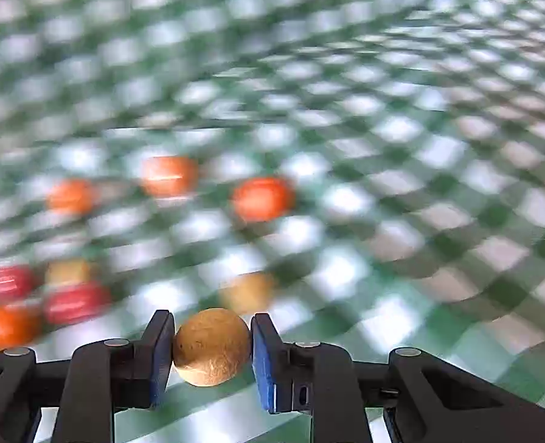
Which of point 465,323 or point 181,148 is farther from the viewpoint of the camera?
point 181,148

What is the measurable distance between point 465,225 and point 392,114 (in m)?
0.17

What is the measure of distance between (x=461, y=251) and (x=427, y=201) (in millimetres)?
61

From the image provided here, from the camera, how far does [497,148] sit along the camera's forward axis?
1.246 feet

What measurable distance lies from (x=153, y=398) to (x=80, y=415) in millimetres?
26

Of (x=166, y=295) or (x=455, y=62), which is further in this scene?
(x=455, y=62)

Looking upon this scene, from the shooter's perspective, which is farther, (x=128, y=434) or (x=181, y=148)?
(x=181, y=148)

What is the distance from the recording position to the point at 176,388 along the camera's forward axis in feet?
0.82

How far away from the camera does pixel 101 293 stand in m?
0.32

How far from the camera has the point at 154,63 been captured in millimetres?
547

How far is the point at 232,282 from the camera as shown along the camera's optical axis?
313 millimetres

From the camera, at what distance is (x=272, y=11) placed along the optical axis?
1.935 feet

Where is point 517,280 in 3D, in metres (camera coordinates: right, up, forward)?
(0.163, -0.038, 0.268)

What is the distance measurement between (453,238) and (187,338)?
244mm

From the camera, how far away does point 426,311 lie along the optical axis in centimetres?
24.3

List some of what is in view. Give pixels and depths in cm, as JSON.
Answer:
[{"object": "tan fruit", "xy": [211, 355], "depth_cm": 12.0}]

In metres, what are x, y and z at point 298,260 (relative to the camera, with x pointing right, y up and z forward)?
(0.018, -0.027, 0.317)

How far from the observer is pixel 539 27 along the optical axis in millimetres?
624
